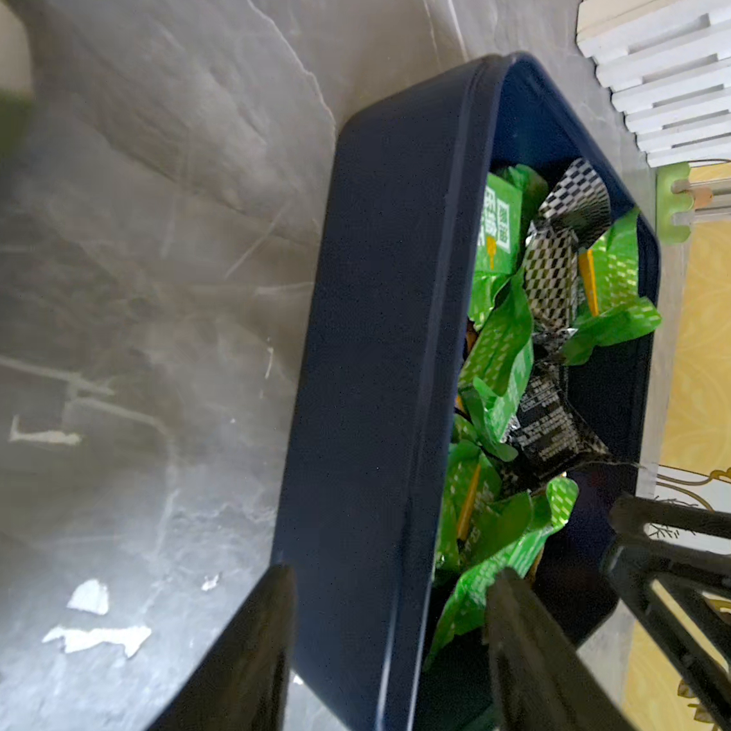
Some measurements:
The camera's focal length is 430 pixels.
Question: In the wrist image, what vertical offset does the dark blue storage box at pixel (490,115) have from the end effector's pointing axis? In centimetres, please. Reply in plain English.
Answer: A correction of 8.8cm up.

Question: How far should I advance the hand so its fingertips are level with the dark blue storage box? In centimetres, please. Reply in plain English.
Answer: The dark blue storage box: 6.0cm.

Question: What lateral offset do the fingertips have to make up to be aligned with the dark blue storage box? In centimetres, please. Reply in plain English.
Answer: 2.7cm right to line up with the dark blue storage box.

